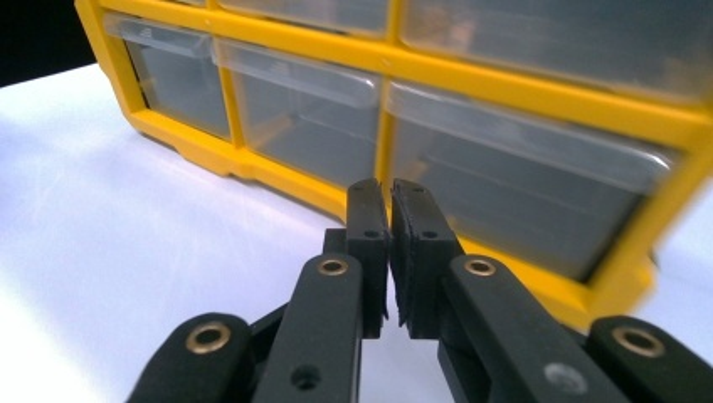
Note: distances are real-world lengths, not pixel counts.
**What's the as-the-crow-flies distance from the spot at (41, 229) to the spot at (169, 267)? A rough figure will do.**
10 cm

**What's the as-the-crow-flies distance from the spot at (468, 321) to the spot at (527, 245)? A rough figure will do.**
14 cm

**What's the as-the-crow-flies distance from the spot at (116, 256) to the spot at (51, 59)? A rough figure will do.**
51 cm

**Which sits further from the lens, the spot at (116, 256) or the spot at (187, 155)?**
The spot at (187, 155)

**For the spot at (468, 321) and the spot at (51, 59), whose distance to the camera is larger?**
The spot at (51, 59)

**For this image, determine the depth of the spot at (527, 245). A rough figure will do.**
19 cm

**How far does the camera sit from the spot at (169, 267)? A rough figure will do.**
22 cm

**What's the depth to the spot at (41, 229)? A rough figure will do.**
24 cm

